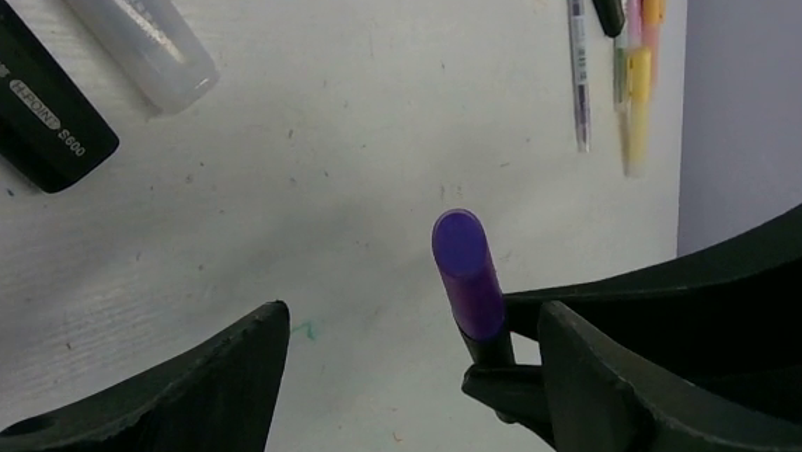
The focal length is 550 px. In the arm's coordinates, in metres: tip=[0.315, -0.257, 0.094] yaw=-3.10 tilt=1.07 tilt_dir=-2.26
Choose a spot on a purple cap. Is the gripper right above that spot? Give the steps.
Purple cap: at (469, 271)
Where the gripper would land: (242, 265)
Error right in the picture ≈ 0.010 m
Error up in the picture ≈ 0.010 m
Picture right, in the arm's axes = (cos(yaw), sin(yaw)) = (cos(-3.10), sin(-3.10)) = (-0.999, -0.042)
Picture up, in the arm's axes = (-sin(yaw), cos(yaw)) = (0.042, -0.999)
Move = error right * picture right + error up * picture up = 0.010 * (-0.999, -0.042) + 0.010 * (0.042, -0.999) = (-0.010, -0.010) m
New position = tip + move = (0.315, -0.257) + (-0.010, -0.010) = (0.305, -0.267) m
Distance to move = sqrt((-0.010)^2 + (-0.010)^2) = 0.014 m
Lined up (within 0.02 m)? 0.014 < 0.02, so yes
